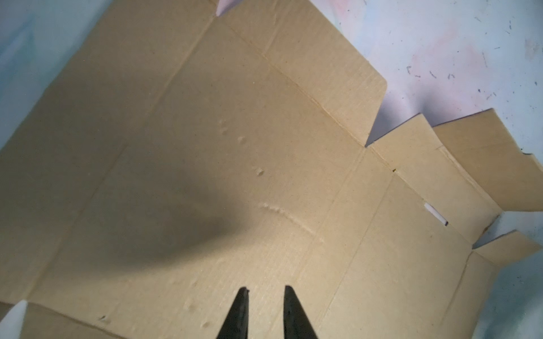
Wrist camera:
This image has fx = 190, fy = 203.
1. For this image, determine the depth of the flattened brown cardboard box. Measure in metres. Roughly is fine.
Roughly 0.12 metres.
